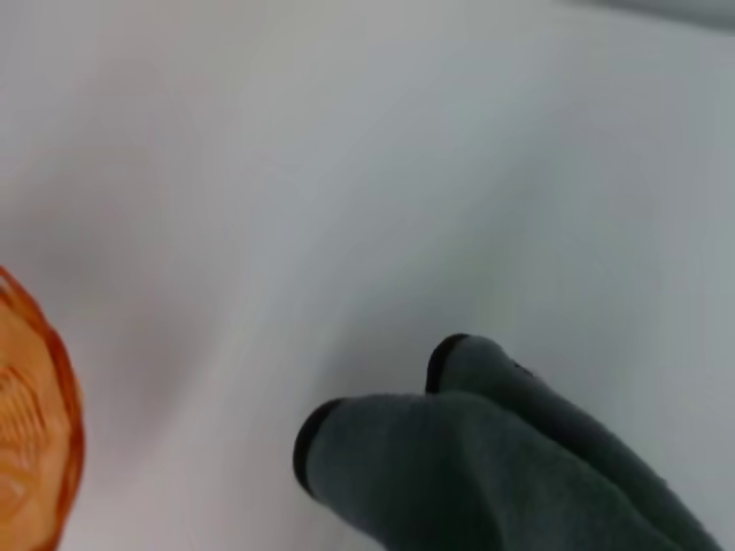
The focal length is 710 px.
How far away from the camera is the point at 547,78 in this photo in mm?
367

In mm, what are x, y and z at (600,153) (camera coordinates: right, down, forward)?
(124, -57, 354)

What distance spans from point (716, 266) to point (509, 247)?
0.309 feet

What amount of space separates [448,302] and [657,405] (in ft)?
0.336

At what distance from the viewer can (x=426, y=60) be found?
37.4 centimetres

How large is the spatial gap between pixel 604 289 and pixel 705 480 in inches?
3.63

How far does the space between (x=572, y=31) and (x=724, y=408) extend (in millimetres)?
200

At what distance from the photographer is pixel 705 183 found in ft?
1.135

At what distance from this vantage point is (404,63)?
375mm

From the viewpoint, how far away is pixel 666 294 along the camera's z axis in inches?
13.12

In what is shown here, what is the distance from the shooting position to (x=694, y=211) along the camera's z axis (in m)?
0.343

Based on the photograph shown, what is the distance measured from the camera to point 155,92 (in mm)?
381

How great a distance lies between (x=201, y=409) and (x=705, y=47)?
309 mm

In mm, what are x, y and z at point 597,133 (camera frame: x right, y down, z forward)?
(124, -67, 357)

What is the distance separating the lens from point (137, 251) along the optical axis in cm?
35.9

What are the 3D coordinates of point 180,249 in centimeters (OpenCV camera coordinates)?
(-8.4, -1.0, 35.7)

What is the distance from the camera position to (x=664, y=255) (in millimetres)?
338

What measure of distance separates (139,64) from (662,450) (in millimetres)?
321
